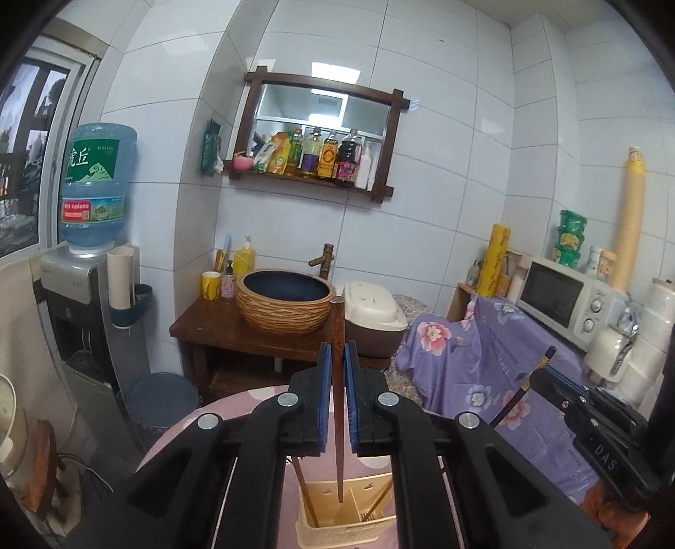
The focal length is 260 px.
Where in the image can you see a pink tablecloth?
[177,430]

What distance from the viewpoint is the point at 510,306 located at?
37.37 inches

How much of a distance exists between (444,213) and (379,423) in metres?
1.32

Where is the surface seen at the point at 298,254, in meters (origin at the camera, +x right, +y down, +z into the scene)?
(-0.187, -0.135, 1.199)

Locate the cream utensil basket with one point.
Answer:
[345,529]

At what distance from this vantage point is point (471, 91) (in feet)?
3.26

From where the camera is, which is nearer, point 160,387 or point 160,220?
point 160,220

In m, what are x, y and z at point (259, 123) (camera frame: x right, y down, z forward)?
(-0.366, -0.747, 1.003)

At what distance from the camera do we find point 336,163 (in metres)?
1.00

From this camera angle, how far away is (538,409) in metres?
0.59

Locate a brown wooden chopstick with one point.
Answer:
(338, 401)

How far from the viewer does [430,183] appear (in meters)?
1.16

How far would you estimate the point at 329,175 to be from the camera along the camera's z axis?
1.02 meters

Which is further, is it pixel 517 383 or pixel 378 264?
pixel 378 264

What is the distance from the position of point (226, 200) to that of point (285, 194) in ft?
0.94

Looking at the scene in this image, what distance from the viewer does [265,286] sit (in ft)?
3.46

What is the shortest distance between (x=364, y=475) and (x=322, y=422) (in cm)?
47.8

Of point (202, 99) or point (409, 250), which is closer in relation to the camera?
point (202, 99)

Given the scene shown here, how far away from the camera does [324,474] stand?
15.63 inches

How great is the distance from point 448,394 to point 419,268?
0.66m
